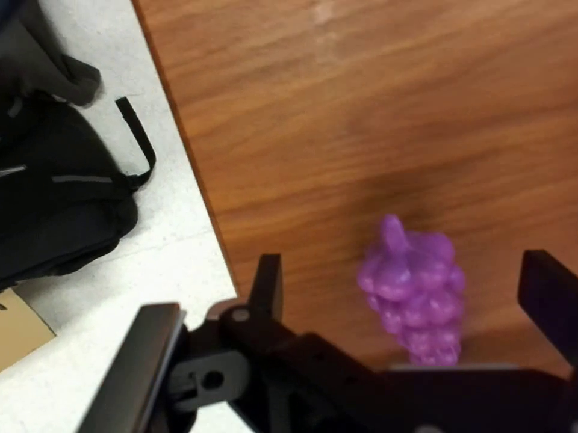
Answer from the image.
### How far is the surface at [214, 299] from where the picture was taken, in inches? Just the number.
40.7

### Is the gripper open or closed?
The gripper is open.

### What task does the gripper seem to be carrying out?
It seems to be reaching to pick up the purple toy grapes.

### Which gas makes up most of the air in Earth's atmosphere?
Nitrogen

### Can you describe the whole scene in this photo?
A wrist or gripper camera looks down at a brown wood-grain surface with a purple toy bunch of grapes on it, and dark gripper parts fill the lower edge. To the left, a pale floor is visible with a black bag on it and part of a tan, cardboard-like object.

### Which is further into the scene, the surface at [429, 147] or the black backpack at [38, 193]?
black backpack at [38, 193]

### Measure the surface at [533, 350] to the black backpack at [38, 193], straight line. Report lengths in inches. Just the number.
31.2

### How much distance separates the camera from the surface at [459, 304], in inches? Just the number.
6.7

